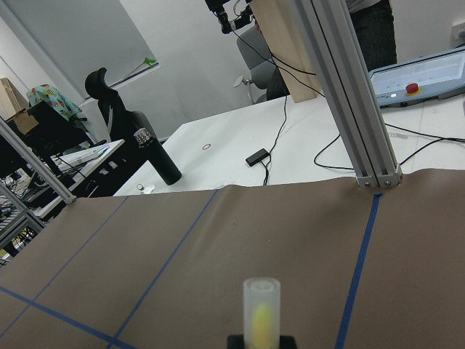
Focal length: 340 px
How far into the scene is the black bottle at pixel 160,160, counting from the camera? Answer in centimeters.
122 centimeters.
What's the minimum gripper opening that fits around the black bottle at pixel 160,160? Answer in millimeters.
65 millimeters.
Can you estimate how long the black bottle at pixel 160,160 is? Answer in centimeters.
23 centimeters.
